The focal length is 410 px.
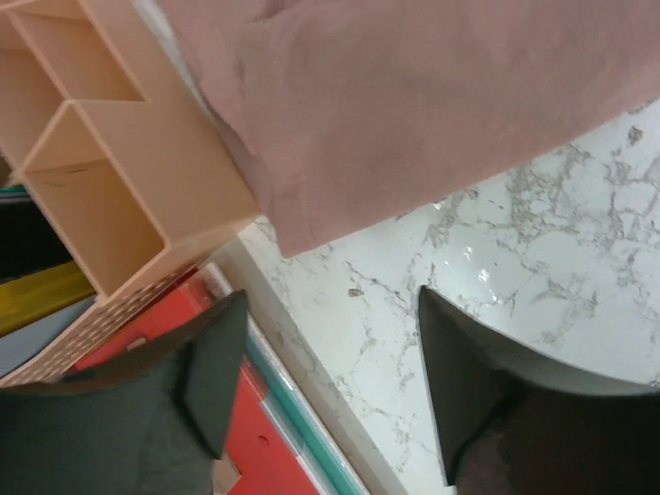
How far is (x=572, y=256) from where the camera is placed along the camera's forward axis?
8.08 inches

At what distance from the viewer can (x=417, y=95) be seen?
205 millimetres

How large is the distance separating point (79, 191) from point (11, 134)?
0.04 m

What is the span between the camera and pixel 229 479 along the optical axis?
294 mm

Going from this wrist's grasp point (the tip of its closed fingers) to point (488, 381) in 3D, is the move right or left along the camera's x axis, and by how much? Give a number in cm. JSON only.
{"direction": "right", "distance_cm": 3.2}

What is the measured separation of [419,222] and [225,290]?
12.8 centimetres

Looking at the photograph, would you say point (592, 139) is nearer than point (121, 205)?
Yes

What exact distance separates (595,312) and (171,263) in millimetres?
228

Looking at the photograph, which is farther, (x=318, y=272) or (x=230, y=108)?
(x=318, y=272)

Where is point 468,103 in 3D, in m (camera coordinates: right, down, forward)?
(0.065, -0.072, 0.198)

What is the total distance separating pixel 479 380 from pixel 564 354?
16.8cm

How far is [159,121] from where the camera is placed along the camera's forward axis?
0.725 ft

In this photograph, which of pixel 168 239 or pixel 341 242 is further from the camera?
pixel 341 242

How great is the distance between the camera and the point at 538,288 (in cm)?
21.6

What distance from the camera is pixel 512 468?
71 mm

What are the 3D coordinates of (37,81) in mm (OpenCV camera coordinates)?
(-179, -100, 239)

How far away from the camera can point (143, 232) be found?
0.25m

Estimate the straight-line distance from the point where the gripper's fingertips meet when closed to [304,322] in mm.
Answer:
136

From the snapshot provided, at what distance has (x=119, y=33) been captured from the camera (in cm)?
23.0

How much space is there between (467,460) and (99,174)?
0.826 feet

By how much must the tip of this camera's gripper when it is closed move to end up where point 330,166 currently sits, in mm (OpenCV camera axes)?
(-1, -67, 87)

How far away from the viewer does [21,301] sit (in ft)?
0.64

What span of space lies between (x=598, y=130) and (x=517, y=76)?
4.5 centimetres

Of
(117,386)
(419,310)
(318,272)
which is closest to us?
(117,386)

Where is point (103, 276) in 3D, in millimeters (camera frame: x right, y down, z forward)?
(-126, 15, 217)

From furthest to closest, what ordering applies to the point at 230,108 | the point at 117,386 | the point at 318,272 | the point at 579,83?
1. the point at 318,272
2. the point at 230,108
3. the point at 579,83
4. the point at 117,386

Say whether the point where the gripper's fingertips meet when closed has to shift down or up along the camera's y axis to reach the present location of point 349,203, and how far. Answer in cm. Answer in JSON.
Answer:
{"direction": "up", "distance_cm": 4.5}
